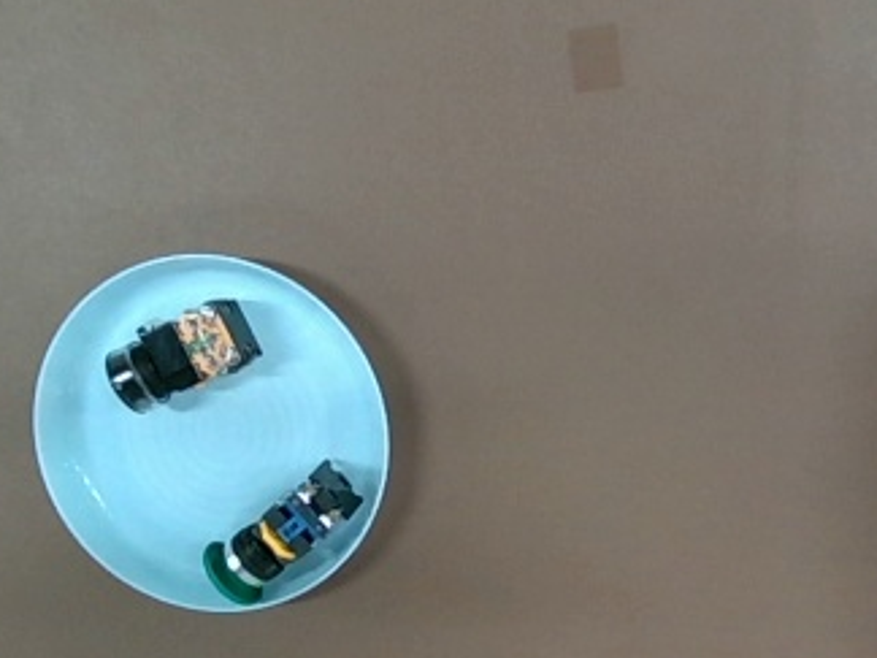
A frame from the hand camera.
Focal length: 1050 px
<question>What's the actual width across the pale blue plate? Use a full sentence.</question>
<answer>The physical width of the pale blue plate comes out to 7.4 in.</answer>
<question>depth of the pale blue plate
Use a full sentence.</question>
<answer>The z-distance from the camera to the pale blue plate is 21.8 in.</answer>
